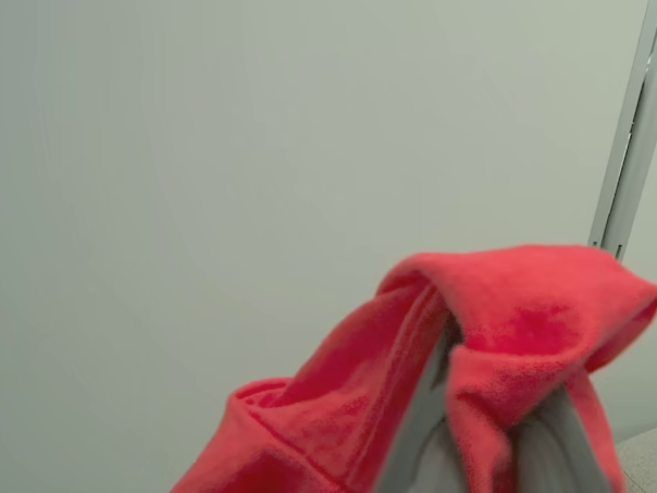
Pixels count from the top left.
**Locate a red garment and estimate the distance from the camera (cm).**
(529,309), 7.1cm

